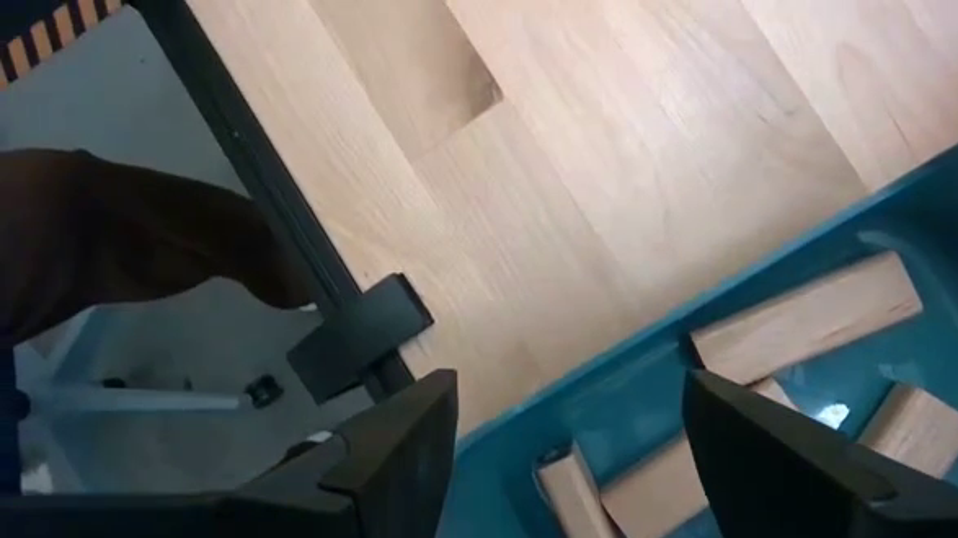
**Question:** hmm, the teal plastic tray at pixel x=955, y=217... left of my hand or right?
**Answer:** Hmm, right.

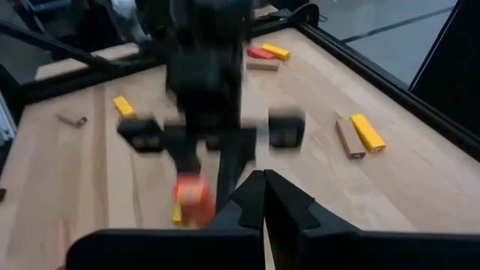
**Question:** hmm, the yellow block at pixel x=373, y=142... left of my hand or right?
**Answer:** Hmm, right.

